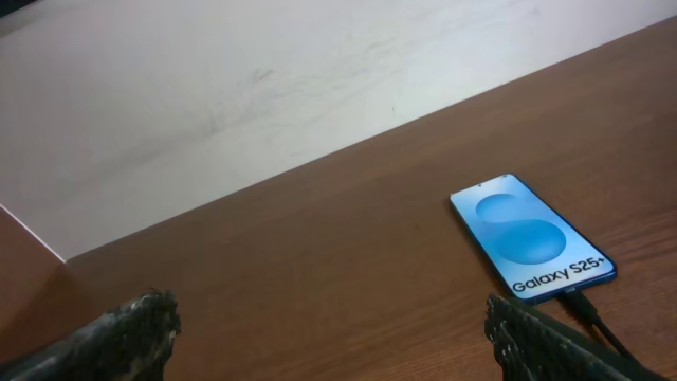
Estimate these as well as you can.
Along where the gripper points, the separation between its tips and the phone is 15.2 centimetres.
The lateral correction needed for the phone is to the right.
